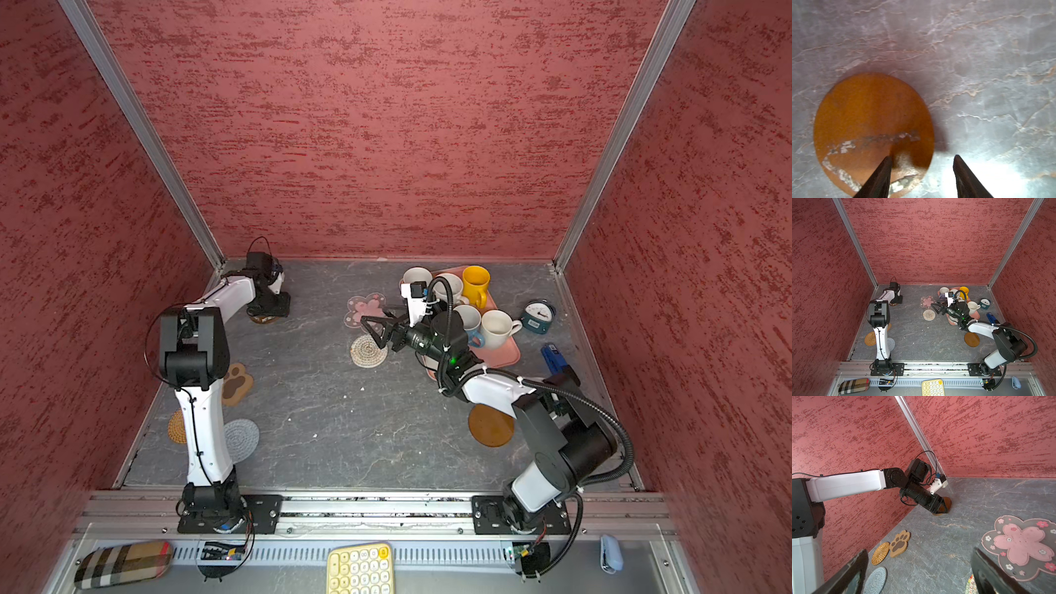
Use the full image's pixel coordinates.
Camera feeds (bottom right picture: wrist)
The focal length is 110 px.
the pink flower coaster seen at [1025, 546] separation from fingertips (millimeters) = 292
